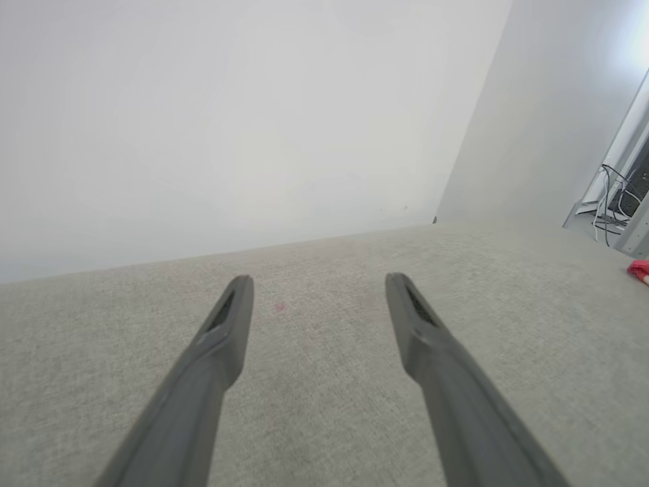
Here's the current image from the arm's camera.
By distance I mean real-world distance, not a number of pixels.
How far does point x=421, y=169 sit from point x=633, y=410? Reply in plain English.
It comes to 49.2 cm.
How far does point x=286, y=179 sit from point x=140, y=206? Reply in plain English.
It comes to 19.2 cm.
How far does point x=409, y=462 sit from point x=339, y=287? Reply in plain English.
It comes to 14.1 cm.
